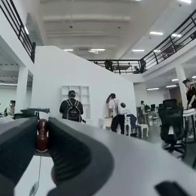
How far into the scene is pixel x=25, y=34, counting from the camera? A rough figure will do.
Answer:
~3.2 meters
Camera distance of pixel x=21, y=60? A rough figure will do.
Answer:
~2.7 meters
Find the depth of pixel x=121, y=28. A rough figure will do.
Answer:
~8.3 meters
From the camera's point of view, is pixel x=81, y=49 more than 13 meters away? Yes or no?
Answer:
no
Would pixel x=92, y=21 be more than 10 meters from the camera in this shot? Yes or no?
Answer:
no
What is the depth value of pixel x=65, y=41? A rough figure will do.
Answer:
~8.5 meters
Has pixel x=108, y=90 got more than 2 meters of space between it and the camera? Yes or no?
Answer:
yes
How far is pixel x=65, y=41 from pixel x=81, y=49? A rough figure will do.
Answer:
~1.8 meters
